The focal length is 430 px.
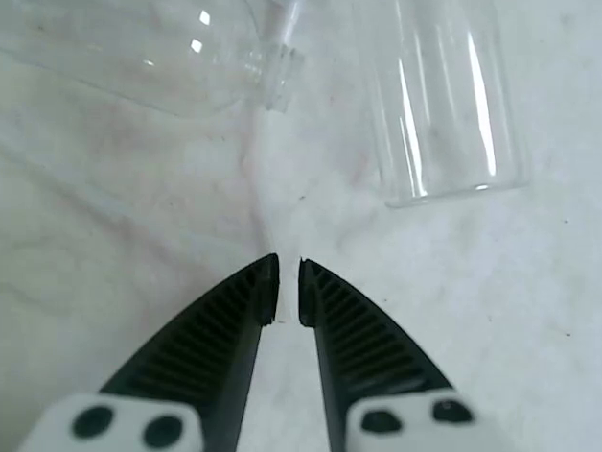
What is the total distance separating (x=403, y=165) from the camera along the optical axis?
0.533ft

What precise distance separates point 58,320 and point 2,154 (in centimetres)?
6.2

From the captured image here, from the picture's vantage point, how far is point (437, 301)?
0.535 ft

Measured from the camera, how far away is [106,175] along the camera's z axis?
0.517 feet

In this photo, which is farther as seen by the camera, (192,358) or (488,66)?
(488,66)

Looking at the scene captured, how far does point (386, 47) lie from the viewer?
163 millimetres

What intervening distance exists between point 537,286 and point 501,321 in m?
0.019

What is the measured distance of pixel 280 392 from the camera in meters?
0.162

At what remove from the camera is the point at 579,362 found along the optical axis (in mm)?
165

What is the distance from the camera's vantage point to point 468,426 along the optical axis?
0.072m

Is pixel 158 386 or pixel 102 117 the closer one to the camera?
pixel 158 386

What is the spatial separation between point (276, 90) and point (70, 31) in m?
0.076

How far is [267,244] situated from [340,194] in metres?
0.033

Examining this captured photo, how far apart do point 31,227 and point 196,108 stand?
72 mm

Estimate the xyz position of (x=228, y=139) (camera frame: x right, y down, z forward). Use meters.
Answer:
(-0.027, -0.032, 0.160)

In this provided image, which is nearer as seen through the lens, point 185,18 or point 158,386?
point 158,386

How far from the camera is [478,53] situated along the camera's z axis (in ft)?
0.539

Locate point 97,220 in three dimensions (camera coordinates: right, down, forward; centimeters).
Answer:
(-7.3, -0.2, 15.7)

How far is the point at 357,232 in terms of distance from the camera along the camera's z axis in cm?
16.2

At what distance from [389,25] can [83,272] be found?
0.472 ft

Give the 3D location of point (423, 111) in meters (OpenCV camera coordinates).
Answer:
(0.046, -0.043, 0.163)
